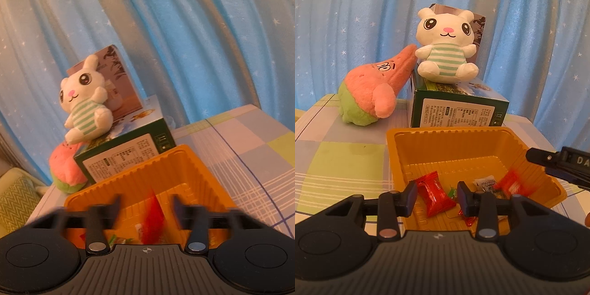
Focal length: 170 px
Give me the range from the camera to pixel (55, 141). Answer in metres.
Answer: 0.948 m
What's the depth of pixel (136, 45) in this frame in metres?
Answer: 0.458 m
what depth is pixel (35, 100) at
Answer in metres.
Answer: 0.797 m
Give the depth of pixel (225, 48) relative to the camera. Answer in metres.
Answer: 0.423 m
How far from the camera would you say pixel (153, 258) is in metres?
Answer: 0.049 m
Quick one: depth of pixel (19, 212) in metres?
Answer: 0.856 m
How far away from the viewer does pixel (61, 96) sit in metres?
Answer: 0.340 m
